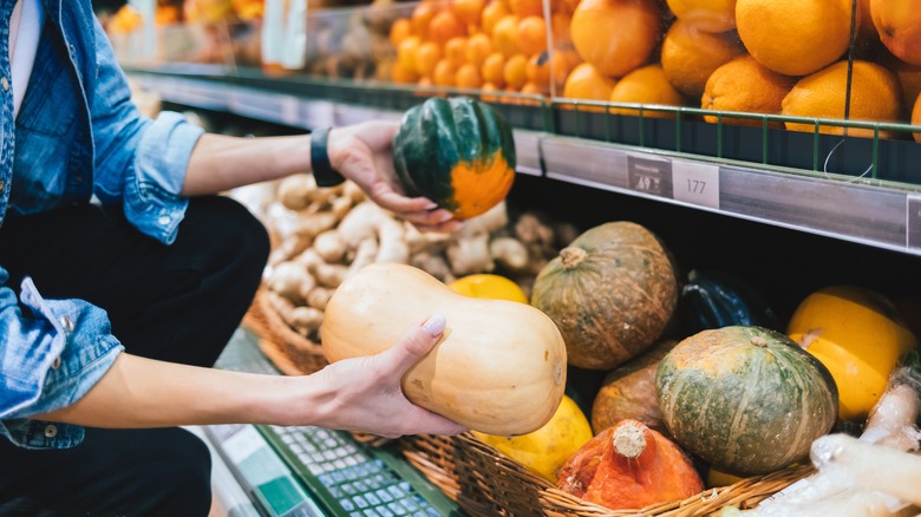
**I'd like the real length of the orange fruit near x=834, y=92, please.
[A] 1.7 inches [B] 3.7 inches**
B

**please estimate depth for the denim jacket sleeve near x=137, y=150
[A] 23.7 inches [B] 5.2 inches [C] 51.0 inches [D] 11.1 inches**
C

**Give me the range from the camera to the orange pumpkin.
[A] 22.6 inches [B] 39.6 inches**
B

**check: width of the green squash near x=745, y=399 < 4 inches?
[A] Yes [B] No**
B

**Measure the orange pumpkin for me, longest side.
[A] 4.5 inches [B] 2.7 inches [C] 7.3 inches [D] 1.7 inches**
A

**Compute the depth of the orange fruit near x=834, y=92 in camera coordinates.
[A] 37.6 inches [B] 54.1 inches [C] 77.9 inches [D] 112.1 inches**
A

